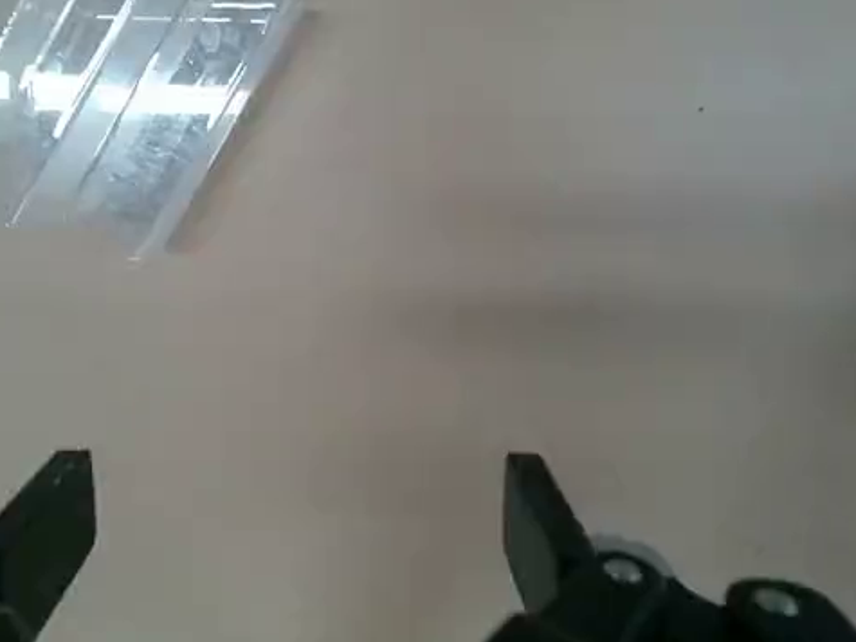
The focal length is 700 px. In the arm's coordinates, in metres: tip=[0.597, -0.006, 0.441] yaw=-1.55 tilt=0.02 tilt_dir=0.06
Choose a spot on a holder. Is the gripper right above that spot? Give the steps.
Holder: at (51, 110)
Where the gripper would land: (339, 243)
Offset right in the picture ≈ -0.188 m
Offset up in the picture ≈ 0.102 m
Picture right, in the arm's axes = (cos(yaw), sin(yaw)) = (cos(-1.55), sin(-1.55)) = (0.021, -1.000)
Picture up, in the arm's axes = (-sin(yaw), cos(yaw)) = (1.000, 0.021)
Move = offset right * picture right + offset up * picture up = -0.188 * (0.021, -1.000) + 0.102 * (1.000, 0.021) = (0.098, 0.190) m
New position = tip + move = (0.597, -0.006) + (0.098, 0.190) = (0.695, 0.184) m
Length of the move = sqrt(0.098^2 + 0.190^2) = 0.214 m
Lined up (within 0.02 m)? 0.214 >= 0.02, so no
